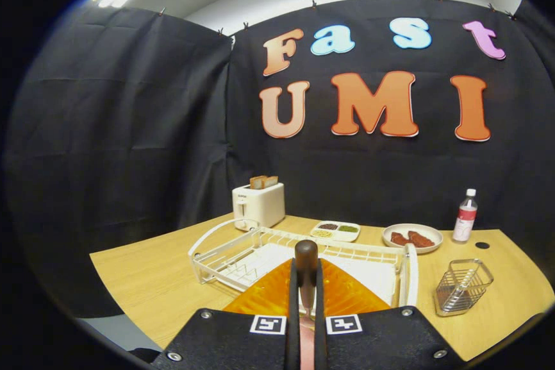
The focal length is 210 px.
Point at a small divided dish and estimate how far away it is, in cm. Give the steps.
Pixel: (336, 231)
Edges: (312, 228), (359, 233)
Size in pixels = √((359 − 312)² + (233 − 228)²) = 47 px
Actual size ≈ 14.7 cm
Depth = focal length × actual size / size in pixels = 210 × 14.7 / 47 = 65.7 cm
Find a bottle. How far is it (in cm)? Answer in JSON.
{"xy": [465, 217], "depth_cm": 45.0}
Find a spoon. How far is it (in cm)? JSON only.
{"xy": [306, 252], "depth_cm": 11.8}
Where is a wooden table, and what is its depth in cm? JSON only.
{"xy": [145, 274], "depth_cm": 31.1}
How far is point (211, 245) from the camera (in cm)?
50.7
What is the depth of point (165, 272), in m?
0.345
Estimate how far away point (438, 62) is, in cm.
56.8
